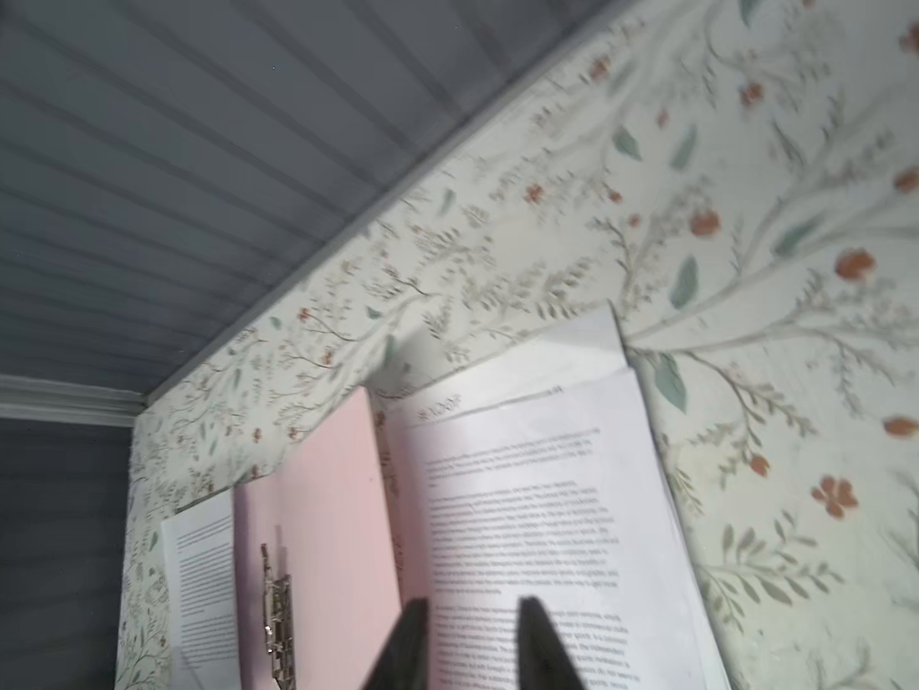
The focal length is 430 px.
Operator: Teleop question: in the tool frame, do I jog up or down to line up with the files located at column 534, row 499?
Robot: Down.
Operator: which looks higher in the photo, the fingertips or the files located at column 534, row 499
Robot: The files located at column 534, row 499.
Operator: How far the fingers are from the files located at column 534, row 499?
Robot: 20 centimeters.
